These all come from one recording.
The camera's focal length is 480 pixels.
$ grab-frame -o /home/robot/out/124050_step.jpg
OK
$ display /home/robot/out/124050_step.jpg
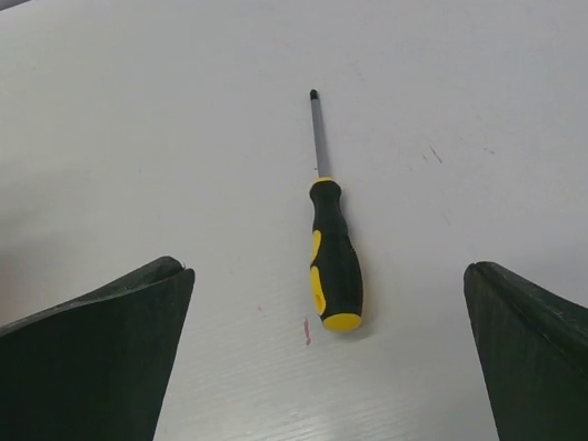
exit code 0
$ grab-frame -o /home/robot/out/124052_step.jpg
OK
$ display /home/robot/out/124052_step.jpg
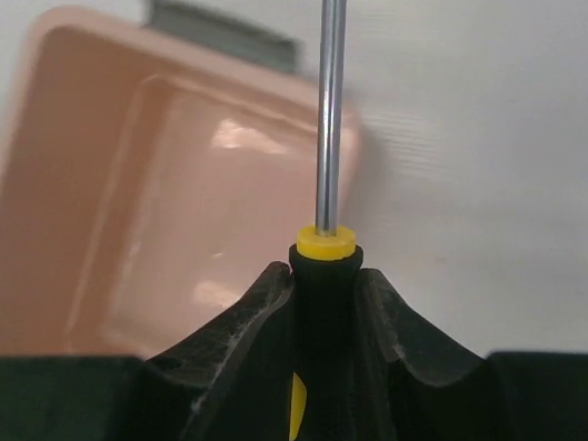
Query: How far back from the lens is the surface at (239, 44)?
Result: 11.0 inches.
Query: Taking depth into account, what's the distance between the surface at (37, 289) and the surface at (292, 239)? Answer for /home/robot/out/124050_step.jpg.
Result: 7.2 inches.
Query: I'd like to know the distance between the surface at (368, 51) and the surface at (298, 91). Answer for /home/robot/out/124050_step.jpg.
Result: 2.6 inches.
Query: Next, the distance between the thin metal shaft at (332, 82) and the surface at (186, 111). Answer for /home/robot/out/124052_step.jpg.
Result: 12.5 inches.
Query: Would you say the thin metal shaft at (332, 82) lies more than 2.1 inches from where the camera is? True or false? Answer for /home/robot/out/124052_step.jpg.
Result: True.
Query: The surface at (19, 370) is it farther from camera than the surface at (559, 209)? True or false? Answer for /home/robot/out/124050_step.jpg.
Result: False.
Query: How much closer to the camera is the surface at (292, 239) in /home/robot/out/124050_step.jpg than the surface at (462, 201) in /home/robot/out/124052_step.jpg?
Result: 2.6 inches.
